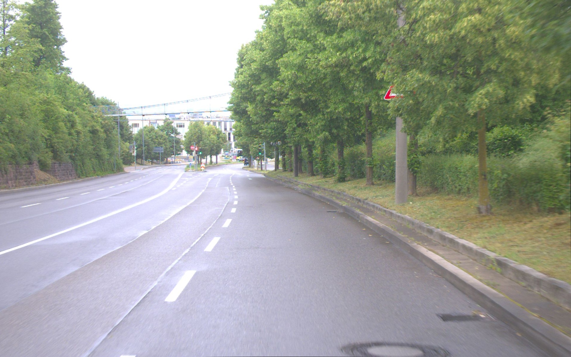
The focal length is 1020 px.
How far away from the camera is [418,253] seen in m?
16.3

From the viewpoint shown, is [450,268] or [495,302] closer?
[495,302]

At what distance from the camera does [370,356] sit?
799 cm

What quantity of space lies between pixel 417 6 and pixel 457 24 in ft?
4.38

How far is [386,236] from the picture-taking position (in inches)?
789

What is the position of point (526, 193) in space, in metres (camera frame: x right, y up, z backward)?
(4.46, -0.34, -18.69)

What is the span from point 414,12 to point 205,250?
5.40m

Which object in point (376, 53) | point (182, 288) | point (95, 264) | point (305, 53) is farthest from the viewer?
point (305, 53)

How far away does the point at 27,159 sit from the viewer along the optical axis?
5021cm

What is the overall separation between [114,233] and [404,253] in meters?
6.53

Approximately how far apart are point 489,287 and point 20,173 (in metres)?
40.1

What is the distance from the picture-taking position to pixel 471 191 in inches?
937

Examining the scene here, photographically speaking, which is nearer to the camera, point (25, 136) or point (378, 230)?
point (378, 230)

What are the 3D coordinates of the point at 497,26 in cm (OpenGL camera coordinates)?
(330, 227, -1574)

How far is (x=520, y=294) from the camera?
34.4 ft

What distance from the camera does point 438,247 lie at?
1612 cm

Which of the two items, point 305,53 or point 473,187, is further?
point 305,53

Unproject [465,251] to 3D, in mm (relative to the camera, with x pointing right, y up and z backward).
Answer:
(2605, -1085, -14592)

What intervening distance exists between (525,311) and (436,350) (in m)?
1.52

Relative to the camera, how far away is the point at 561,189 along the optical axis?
1654 centimetres

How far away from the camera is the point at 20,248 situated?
1687 centimetres

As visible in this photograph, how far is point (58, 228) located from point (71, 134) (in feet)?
148

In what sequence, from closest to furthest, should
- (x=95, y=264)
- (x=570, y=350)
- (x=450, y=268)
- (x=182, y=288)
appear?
(x=570, y=350)
(x=182, y=288)
(x=450, y=268)
(x=95, y=264)
